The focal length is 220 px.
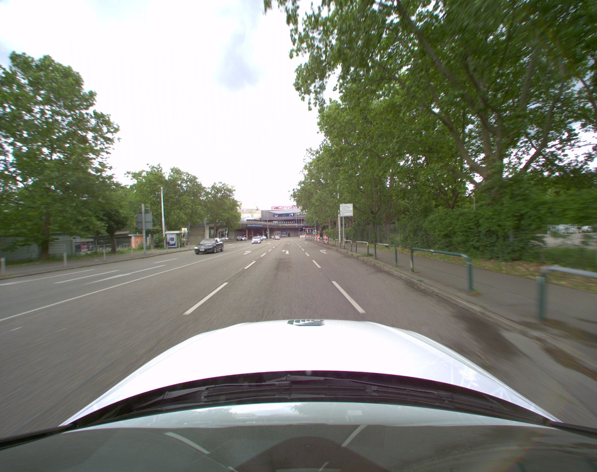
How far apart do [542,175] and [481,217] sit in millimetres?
16082

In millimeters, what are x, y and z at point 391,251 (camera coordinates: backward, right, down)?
(-16577, 6594, 1202)

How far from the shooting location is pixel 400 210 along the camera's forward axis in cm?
3521

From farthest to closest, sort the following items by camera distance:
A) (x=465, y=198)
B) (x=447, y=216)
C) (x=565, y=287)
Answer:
(x=465, y=198) > (x=447, y=216) > (x=565, y=287)

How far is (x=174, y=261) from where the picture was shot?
1495 cm

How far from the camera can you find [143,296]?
562cm

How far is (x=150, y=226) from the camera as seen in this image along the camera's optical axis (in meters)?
23.6

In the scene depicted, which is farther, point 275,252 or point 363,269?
point 275,252

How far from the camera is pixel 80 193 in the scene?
18.7 m

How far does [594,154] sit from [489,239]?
9089mm

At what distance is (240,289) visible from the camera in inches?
248

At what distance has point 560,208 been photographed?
640 cm

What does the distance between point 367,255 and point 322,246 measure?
47.0ft

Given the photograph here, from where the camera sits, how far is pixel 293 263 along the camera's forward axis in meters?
12.0

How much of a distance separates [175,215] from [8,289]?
40890mm

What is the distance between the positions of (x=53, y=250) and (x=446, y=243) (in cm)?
2841

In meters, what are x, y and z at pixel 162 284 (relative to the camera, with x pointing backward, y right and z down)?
(-7.00, -4.41, 1.56)

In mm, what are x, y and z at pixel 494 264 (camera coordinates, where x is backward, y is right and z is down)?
(-8159, 7006, 1054)

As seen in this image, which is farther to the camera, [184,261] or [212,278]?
[184,261]

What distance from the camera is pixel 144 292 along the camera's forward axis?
6061 mm

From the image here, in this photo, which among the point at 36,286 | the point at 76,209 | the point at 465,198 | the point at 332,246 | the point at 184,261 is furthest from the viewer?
the point at 332,246

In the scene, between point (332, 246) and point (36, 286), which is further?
point (332, 246)

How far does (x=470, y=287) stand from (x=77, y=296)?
32.4 feet
